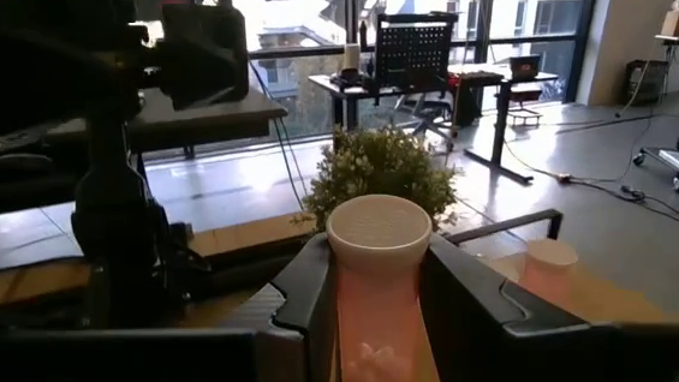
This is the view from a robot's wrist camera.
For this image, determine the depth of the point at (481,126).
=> 3.982 m
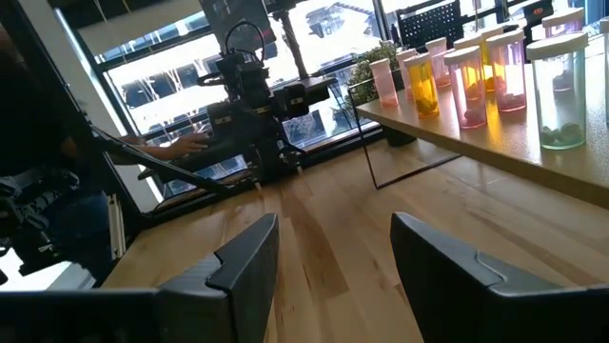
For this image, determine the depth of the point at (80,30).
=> 3.026 m
